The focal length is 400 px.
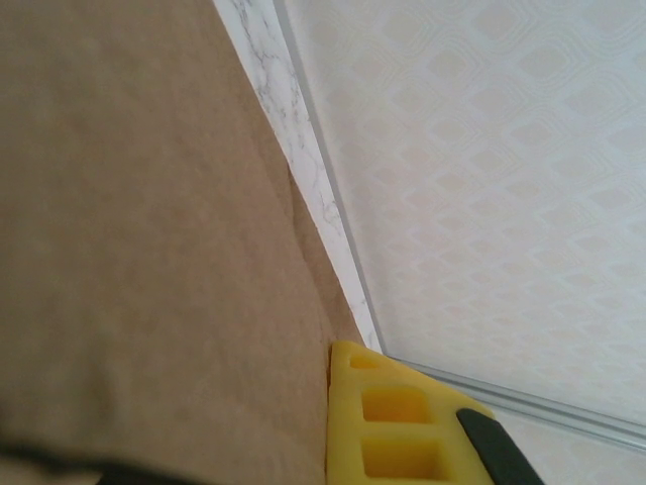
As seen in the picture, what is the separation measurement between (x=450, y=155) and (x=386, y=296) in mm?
316

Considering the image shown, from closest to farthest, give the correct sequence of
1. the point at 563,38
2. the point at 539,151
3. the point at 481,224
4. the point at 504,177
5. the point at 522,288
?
the point at 563,38, the point at 539,151, the point at 504,177, the point at 481,224, the point at 522,288

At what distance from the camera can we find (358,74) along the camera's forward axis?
1.202ft

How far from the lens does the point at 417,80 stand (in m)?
0.34

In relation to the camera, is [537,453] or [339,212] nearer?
[339,212]

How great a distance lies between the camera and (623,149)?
313 mm

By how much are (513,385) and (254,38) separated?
69.9 centimetres

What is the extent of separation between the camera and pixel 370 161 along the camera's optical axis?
1.449 ft

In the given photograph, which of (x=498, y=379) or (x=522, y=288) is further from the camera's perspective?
(x=498, y=379)

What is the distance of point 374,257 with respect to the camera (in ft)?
1.90

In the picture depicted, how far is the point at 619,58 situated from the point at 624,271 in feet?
0.77

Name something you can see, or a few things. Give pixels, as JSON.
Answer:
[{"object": "cardboard panel", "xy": [151, 253]}]

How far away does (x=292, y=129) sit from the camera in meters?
0.35

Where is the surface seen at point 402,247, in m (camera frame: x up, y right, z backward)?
(-0.008, 0.109, -0.535)

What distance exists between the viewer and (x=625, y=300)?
43.4 cm

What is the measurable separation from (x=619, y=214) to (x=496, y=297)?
202 mm

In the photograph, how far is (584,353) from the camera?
21.20 inches

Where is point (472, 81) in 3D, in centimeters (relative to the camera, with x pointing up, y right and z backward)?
(13.2, 12.5, -32.4)
